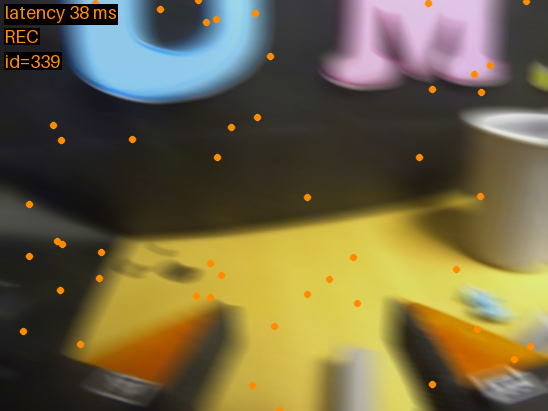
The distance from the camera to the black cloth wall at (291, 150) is 0.554 metres.
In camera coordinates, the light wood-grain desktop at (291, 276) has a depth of 0.537 metres.
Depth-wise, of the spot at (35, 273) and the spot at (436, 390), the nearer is the spot at (436, 390).
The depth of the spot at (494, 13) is 0.426 metres.
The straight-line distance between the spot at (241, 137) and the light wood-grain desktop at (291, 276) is 0.267 metres.
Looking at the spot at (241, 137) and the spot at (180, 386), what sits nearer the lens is the spot at (180, 386).
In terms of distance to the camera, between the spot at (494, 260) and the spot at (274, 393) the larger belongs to the spot at (494, 260).
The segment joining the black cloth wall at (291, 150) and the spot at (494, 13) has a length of 0.492 metres.
